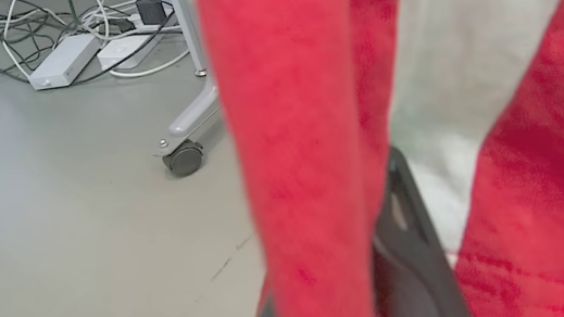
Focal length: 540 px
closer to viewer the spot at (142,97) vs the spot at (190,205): spot at (190,205)
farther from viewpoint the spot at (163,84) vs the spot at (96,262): spot at (163,84)
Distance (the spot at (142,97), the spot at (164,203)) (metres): 0.356
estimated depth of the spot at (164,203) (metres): 0.897
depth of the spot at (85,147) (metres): 1.071
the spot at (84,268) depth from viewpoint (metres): 0.834
